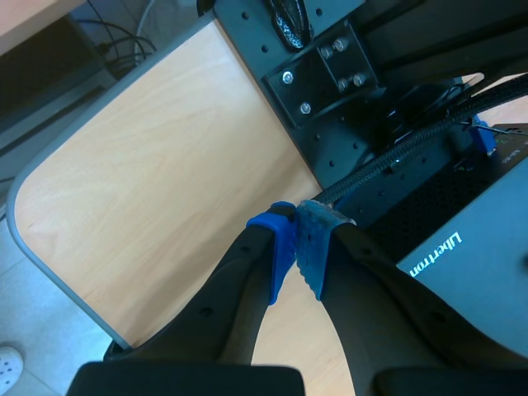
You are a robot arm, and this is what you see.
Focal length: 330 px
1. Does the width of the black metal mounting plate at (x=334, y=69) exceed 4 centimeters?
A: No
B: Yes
B
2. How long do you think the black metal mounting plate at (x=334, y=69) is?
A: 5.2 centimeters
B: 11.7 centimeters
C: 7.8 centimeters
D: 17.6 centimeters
C
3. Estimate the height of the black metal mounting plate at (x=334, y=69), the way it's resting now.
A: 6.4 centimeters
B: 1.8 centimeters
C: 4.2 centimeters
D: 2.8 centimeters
A
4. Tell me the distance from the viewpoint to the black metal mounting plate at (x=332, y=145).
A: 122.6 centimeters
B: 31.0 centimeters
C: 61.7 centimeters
B
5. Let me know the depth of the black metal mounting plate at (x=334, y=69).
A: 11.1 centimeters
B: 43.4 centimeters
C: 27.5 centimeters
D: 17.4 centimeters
C
